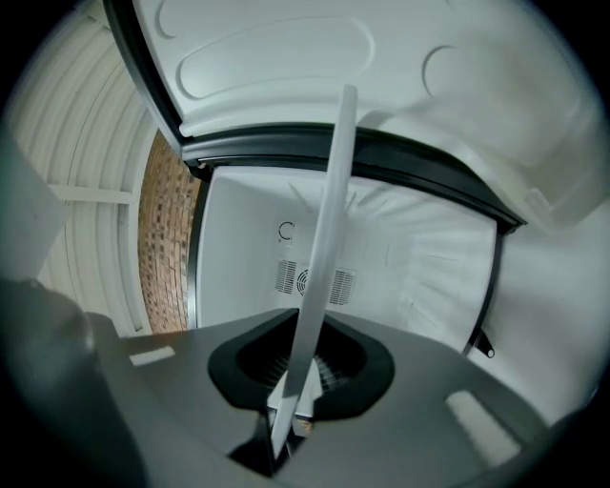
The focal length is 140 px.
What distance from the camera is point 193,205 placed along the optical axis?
612 mm

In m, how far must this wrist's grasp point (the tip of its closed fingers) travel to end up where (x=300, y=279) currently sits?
0.248

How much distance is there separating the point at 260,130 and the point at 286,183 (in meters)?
0.085

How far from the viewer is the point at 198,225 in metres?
0.171

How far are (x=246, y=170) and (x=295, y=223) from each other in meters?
0.207

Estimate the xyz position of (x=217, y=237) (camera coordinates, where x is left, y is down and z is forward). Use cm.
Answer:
(13.0, -0.4, 19.2)

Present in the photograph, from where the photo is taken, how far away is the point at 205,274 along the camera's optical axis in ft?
0.589

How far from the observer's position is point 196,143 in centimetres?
10.5

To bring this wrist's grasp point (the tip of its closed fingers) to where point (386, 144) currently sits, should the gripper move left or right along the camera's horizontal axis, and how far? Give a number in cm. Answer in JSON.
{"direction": "right", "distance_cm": 6.2}

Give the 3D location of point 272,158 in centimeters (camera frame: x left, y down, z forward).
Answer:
(3.2, -7.7, 12.3)

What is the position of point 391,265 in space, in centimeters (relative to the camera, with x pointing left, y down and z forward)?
(-20.9, 6.2, 32.0)

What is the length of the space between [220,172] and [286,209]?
0.196m

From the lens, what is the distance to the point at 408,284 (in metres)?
0.305

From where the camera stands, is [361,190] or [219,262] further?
[219,262]

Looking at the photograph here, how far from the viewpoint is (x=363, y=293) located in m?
0.333

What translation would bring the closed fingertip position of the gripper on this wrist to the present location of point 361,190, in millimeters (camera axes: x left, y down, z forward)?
(-70, -110, 45)

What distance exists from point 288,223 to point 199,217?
0.697ft

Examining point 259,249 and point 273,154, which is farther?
point 259,249

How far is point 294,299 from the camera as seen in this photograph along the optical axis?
0.357m

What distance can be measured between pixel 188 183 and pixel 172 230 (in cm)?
28.8

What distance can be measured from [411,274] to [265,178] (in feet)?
1.229

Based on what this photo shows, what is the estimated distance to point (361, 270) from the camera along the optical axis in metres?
0.333

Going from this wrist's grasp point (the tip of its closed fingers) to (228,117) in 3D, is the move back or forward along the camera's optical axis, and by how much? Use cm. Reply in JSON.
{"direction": "back", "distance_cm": 2.4}

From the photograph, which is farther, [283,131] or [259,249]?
[259,249]

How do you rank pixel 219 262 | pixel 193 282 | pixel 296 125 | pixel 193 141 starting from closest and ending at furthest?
pixel 296 125
pixel 193 141
pixel 193 282
pixel 219 262

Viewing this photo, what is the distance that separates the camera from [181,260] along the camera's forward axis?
65.2 cm

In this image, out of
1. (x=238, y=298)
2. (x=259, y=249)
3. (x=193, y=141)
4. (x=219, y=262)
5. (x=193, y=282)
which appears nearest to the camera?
(x=193, y=141)
